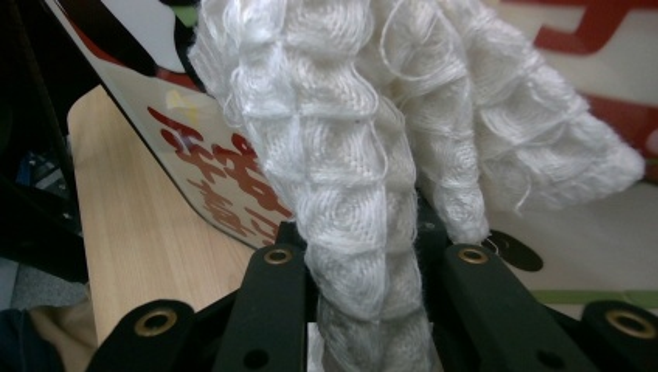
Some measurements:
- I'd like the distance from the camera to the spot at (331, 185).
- approximately 2.5 in
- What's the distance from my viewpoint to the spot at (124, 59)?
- approximately 5.9 in
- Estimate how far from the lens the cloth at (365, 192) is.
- approximately 2.5 in
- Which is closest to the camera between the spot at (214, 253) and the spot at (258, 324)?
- the spot at (258, 324)
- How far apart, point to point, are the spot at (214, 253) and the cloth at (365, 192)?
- approximately 9.5 in
